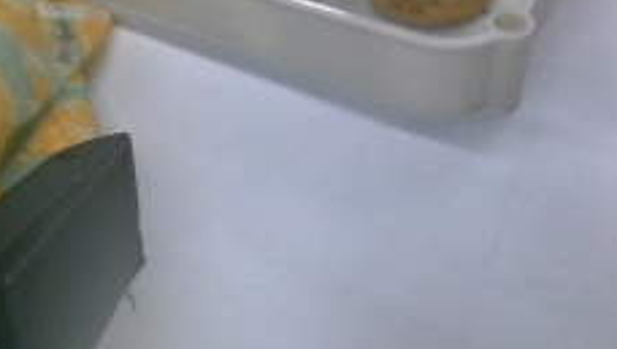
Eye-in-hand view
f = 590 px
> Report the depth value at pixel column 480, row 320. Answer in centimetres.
About 17.4 cm from the camera.
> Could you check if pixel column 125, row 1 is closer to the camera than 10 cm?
No
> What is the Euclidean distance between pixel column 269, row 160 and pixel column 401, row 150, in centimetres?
About 5.0 cm.
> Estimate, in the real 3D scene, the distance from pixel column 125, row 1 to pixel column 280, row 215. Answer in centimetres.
It's about 15.6 cm.
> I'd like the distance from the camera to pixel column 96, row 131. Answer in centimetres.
Its depth is about 23.7 cm.
